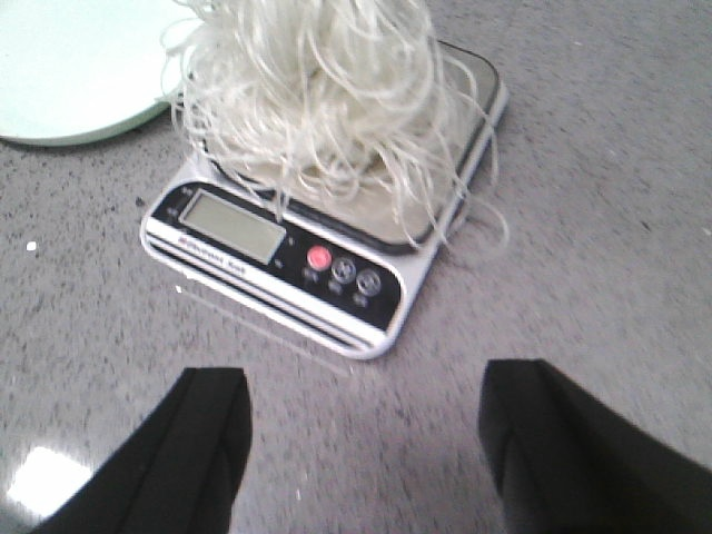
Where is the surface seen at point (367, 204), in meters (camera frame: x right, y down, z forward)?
(0.008, -0.026, 0.289)

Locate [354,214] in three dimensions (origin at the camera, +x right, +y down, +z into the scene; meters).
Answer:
(0.001, -0.021, 0.286)

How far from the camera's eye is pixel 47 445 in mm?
263

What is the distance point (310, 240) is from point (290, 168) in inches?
1.56

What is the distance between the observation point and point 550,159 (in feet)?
1.149

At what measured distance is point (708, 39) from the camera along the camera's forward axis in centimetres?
40.5

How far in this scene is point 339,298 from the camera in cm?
27.9

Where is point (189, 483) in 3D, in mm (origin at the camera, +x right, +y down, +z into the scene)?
(-23, 32, 76)

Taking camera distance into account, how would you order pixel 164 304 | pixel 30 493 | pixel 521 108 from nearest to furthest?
pixel 30 493 < pixel 164 304 < pixel 521 108

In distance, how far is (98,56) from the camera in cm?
36.5

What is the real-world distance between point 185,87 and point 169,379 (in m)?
0.158

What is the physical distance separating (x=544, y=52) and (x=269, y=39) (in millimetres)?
229

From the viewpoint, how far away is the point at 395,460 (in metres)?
0.267

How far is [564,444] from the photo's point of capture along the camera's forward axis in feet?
0.280

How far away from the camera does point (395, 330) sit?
273 millimetres

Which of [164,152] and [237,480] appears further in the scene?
[164,152]

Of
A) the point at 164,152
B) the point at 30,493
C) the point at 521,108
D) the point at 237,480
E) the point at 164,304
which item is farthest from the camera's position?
the point at 521,108

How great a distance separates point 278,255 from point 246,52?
0.331ft

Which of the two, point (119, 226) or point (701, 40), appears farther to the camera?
point (701, 40)

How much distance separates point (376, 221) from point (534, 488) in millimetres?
211

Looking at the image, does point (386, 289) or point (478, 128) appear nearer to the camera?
point (386, 289)

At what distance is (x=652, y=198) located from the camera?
0.341m

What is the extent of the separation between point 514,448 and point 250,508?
0.660 ft
